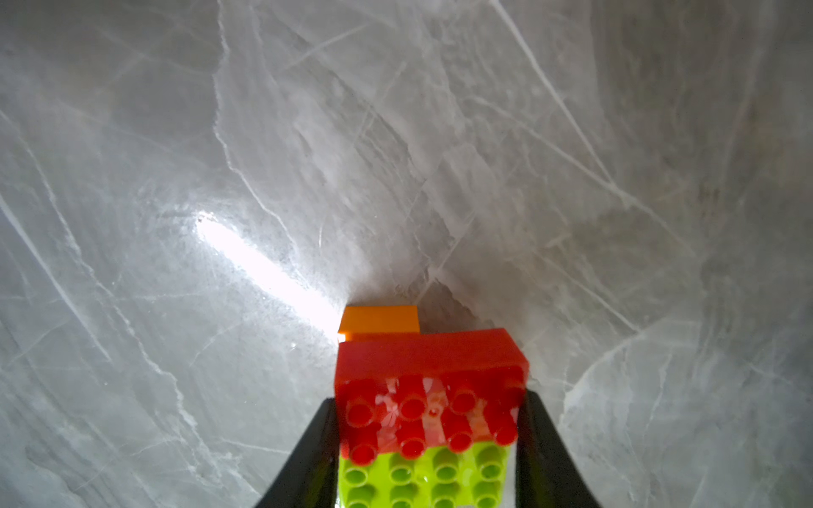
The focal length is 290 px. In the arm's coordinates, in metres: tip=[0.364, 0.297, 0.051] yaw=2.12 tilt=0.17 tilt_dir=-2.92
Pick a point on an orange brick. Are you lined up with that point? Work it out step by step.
Orange brick: at (380, 318)
Spot straight below the gripper: (406, 415)
Offset right in the image ≈ -0.009 m
Offset up in the image ≈ 0.017 m
Image right, in the arm's axes = (cos(yaw), sin(yaw)) = (cos(2.12), sin(2.12)) = (-0.522, 0.853)
Image up, in the arm's axes = (-sin(yaw), cos(yaw)) = (-0.853, -0.522)
Move = offset right × image right + offset up × image up = -0.009 × (-0.522, 0.853) + 0.017 × (-0.853, -0.522) = (-0.010, -0.017) m
New position = tip + move = (0.364, 0.297) + (-0.010, -0.017) = (0.354, 0.280) m
Length of the move = √((-0.010)² + (-0.017)²) = 0.01972 m
Lined up (within 0.02 m)? 0.01972 < 0.02, so yes
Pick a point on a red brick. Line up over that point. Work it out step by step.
Red brick: at (427, 357)
Spot straight below the gripper: (406, 415)
Offset right in the image ≈ 0.007 m
Offset up in the image ≈ 0.018 m
Image right, in the arm's axes = (cos(yaw), sin(yaw)) = (cos(2.12), sin(2.12)) = (-0.522, 0.853)
Image up, in the arm's axes = (-sin(yaw), cos(yaw)) = (-0.853, -0.522)
Move = offset right × image right + offset up × image up = 0.007 × (-0.522, 0.853) + 0.018 × (-0.853, -0.522) = (-0.019, -0.003) m
New position = tip + move = (0.364, 0.297) + (-0.019, -0.003) = (0.345, 0.294) m
Length of the move = √((-0.019)² + (-0.003)²) = 0.019 m
Already lined up (within 0.02 m)? 0.019 < 0.02, so yes
